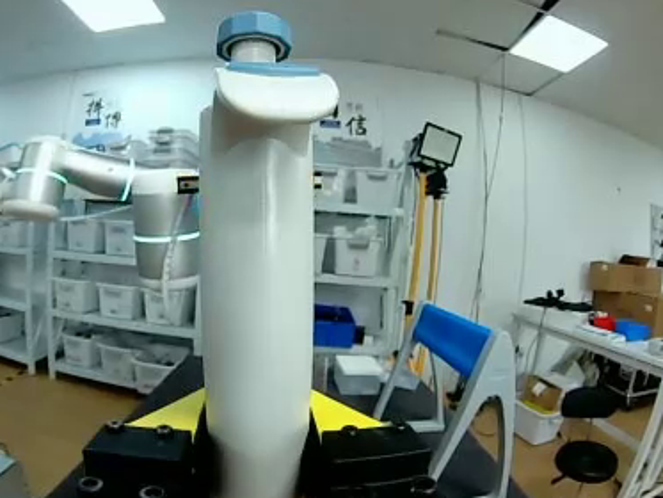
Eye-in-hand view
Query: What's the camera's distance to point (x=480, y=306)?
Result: 2.86 m
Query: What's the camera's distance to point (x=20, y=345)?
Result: 2.13 m
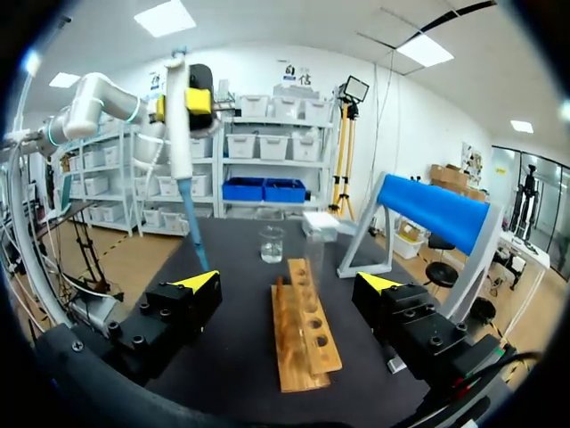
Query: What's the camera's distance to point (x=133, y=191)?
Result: 1.72 m
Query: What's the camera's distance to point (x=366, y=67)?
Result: 2.04 m
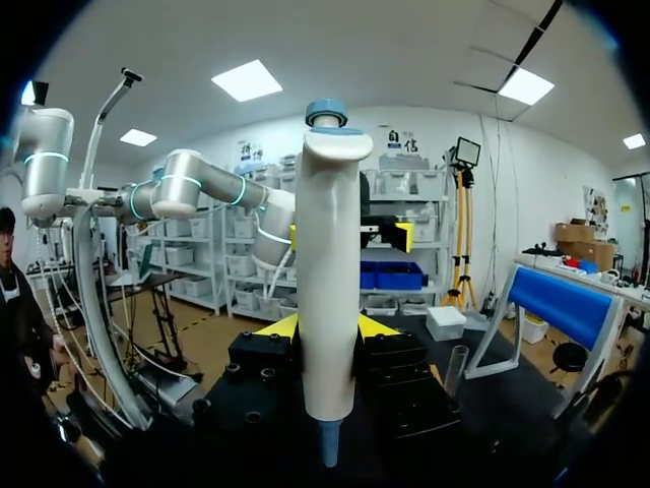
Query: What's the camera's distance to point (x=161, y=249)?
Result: 2.55 m
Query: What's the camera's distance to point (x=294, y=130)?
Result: 2.55 m
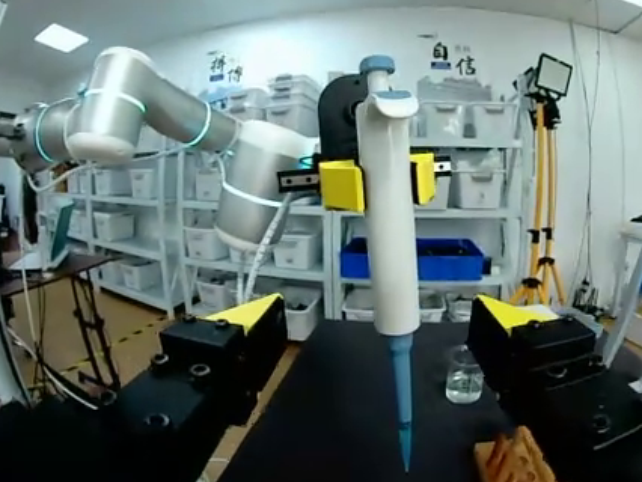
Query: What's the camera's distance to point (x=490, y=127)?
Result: 1.60 m
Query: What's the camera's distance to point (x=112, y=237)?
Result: 2.58 m
